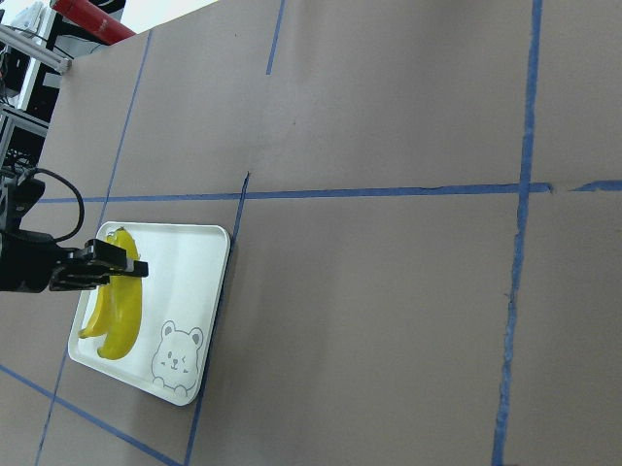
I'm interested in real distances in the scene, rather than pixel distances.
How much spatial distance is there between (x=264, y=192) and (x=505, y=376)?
1.315ft

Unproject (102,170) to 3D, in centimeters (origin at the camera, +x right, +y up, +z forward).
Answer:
(-45.6, 13.3, 97.7)

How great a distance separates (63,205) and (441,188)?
90.6 centimetres

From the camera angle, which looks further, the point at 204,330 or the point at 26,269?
the point at 204,330

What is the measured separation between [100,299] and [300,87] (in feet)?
1.641

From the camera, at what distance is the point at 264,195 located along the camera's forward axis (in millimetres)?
663

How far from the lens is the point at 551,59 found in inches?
18.29

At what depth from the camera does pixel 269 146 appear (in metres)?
0.684

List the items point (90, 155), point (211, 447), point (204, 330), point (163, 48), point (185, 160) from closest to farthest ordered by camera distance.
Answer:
point (211, 447), point (204, 330), point (185, 160), point (163, 48), point (90, 155)

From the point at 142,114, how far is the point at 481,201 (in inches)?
29.01

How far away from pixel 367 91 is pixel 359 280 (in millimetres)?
253

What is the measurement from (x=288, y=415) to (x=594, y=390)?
327mm

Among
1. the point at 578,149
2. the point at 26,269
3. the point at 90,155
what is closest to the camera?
the point at 578,149

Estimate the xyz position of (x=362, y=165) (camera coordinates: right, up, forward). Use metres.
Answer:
(0.065, 0.084, 0.572)

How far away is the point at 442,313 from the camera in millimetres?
466

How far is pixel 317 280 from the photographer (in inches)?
22.41

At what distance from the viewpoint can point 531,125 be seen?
0.460 metres

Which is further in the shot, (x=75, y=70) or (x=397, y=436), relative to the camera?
(x=75, y=70)

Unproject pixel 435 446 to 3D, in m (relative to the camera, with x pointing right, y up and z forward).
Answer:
(0.120, -0.209, 0.437)

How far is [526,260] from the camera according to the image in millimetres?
431

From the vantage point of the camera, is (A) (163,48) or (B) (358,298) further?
(A) (163,48)

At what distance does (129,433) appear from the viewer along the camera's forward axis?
0.705 metres

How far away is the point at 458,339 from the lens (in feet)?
1.476
